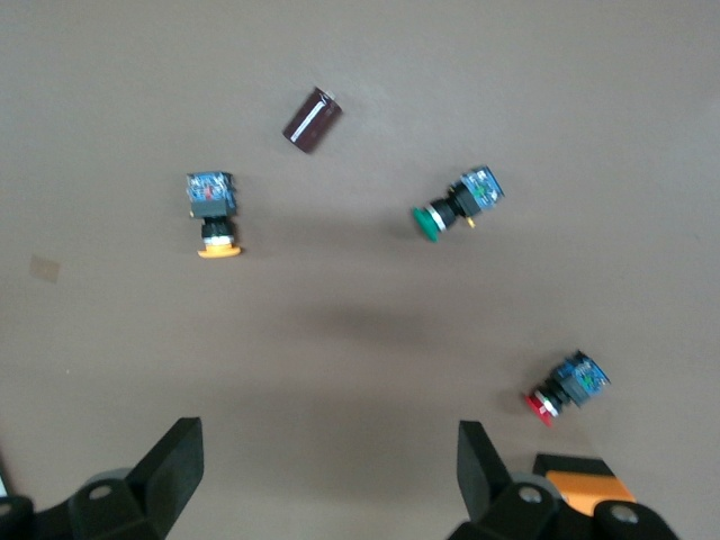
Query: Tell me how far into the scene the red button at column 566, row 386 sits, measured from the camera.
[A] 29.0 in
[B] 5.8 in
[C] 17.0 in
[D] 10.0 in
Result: [C]
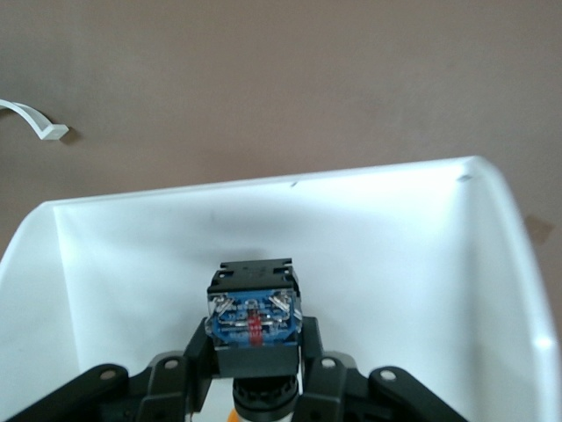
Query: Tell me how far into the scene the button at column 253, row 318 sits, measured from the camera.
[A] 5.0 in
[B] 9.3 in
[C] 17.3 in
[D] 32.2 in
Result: [A]
